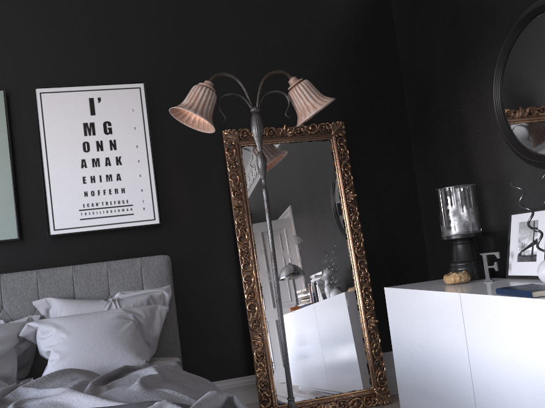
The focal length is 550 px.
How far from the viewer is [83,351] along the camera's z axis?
308 centimetres

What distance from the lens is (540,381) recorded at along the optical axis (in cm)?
241

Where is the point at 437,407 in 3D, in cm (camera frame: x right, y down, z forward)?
(98, 122, 329)

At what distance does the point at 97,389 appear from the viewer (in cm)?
254

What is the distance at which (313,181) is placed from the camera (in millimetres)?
4309

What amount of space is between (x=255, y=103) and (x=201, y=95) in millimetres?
937

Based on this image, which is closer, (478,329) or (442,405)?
(478,329)

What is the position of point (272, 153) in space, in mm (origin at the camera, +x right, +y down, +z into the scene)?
(-3, -388, 4275)

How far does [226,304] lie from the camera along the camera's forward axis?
4101mm

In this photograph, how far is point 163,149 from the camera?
412 centimetres

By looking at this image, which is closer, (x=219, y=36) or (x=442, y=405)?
(x=442, y=405)

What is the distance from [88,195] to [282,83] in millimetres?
1725

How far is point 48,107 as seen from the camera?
391cm

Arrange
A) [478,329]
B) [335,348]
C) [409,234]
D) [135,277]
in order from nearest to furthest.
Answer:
[478,329] → [135,277] → [335,348] → [409,234]

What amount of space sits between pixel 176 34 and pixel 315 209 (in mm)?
1715

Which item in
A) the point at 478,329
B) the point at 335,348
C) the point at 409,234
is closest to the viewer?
the point at 478,329

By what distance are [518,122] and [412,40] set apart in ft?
4.73

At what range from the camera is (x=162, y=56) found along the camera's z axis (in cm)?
420

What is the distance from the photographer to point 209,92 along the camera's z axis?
349 centimetres

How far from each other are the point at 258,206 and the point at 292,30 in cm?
147

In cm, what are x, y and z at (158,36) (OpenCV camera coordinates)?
(-87, -127, 421)

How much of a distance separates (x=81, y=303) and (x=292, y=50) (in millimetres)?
2519

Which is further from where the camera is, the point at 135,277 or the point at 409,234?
the point at 409,234
